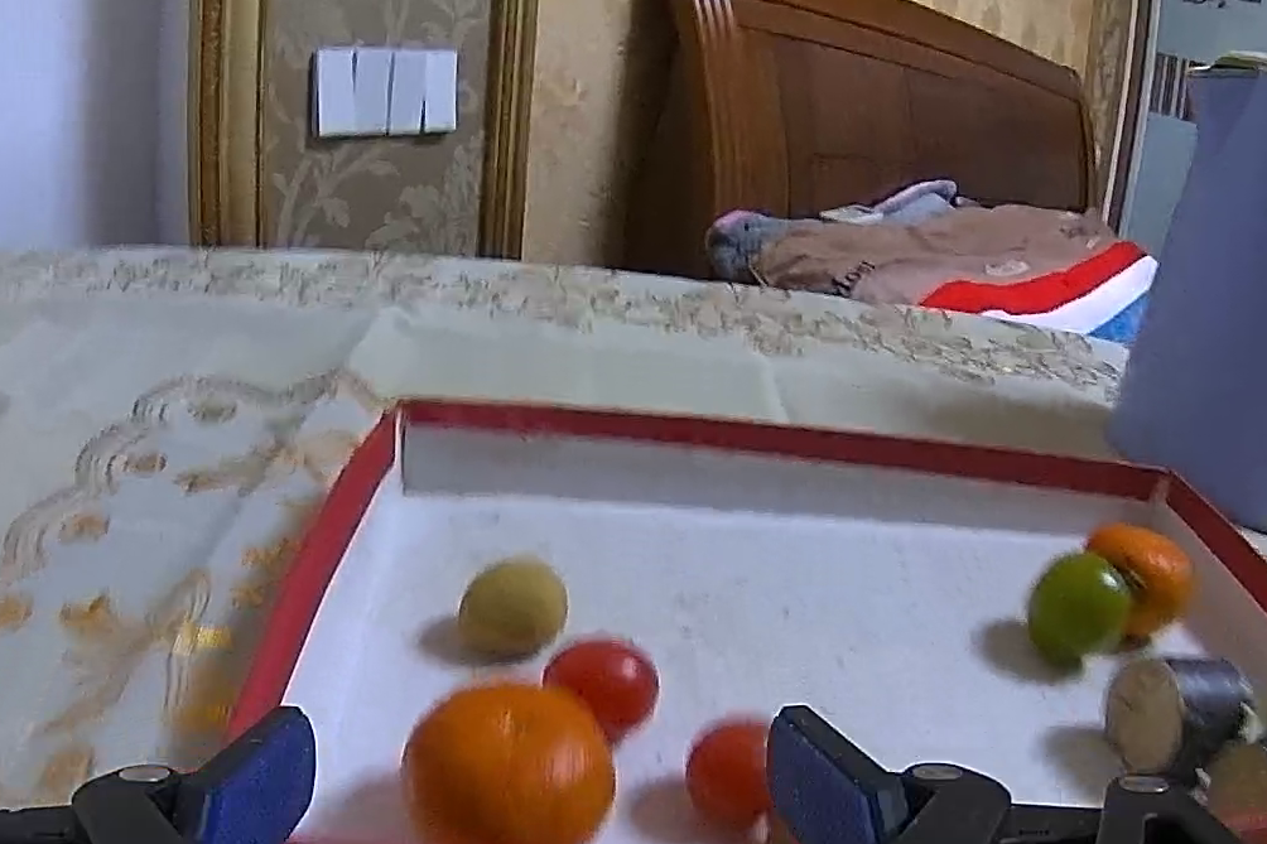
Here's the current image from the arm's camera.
Suppose a lens blur is added that grows stronger with distance from the camera. Which of the tall blue jug or the red tomato at (611, 673) would be more blurred?
=> the tall blue jug
If a horizontal line sweeps up the photo from its bottom edge, which would it touch first, the yellow-green fruit at (512, 604) or the tall blue jug?
=> the yellow-green fruit
Pulling the tall blue jug toward the side edge of the photo it's closest to: right or left?
=> right
Coming at the yellow-green fruit at (512, 604) from the same side as the tall blue jug: is that the right or left in the camera image?
=> right
Dragging the red-rimmed white tray at (849, 575) to the left in the image: toward the centre or away from the centre?
=> toward the centre
Which half of the picture (left or right) would you mask so that the part of the red-rimmed white tray at (849, 575) stays visible?
=> left
